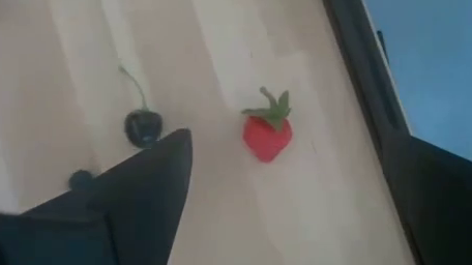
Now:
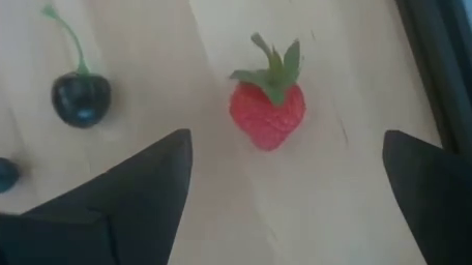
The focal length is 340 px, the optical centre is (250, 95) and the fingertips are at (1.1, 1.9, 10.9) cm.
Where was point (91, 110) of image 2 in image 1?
[151, 135]
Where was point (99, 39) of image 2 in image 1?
[154, 88]
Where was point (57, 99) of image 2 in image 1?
[129, 128]
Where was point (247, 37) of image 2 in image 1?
[256, 89]
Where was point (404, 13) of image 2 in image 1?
[350, 71]
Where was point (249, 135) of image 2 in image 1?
[255, 152]
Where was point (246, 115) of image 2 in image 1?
[253, 138]
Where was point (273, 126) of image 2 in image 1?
[271, 146]
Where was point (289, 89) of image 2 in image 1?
[282, 121]
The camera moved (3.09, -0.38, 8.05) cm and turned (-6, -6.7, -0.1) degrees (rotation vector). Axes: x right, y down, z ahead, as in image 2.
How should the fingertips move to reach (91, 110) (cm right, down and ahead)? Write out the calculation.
Match in image 1: (151, 135)
Lens distortion: small
Corrected for the turn = (151, 135) rotated by (6, 6.7, 0.1) degrees = (193, 98)
Disparity in x = 193 - 91 = 102 px
Pixels from centre = 193 - 250 = -57 px
Depth = (focal length * move right - pixels from centre * move ahead) / disparity = (340 * 3.09 - (-57) * 8.05) / 102 = (1050.6 - (-458.85)) / 102 = 1509.45 / 102 = 14.8 cm
Right of the camera = (x - centre x) * depth / focal length = (91 - 250) * 14.8 / 340 = -6.9 cm
Down from the camera = (y - centre y) * depth / focal length = (110 - 95) * 14.8 / 340 = 0.7 cm
Offset = (right, down, depth) - fingertips = (-6.9, 0.7, 14.8) - (1.1, 1.9, 10.9) = (-8.0, -1.2, 3.9) cm
Would closing now pinch that exact spot? no
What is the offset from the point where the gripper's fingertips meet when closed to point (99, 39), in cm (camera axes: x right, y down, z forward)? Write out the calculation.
Match in image 1: (154, 88)
Lens distortion: small
Corrected for the turn = (154, 88) rotated by (6, 6.7, 0.1) degrees = (195, 53)
Disparity in x = 195 - 99 = 96 px
Pixels from centre = 195 - 250 = -55 px
Depth = (focal length * move right - pixels from centre * move ahead) / disparity = (340 * 3.09 - (-55) * 8.05) / 96 = (1050.6 - (-442.75)) / 96 = 1493.35 / 96 = 15.6 cm
Right of the camera = (x - centre x) * depth / focal length = (99 - 250) * 15.6 / 340 = -6.9 cm
Down from the camera = (y - centre y) * depth / focal length = (39 - 95) * 15.6 / 340 = -2.6 cm
Offset = (right, down, depth) - fingertips = (-6.9, -2.6, 15.6) - (1.1, 1.9, 10.9) = (-8.0, -4.5, 4.7) cm
Would closing now pinch that exact spot? no
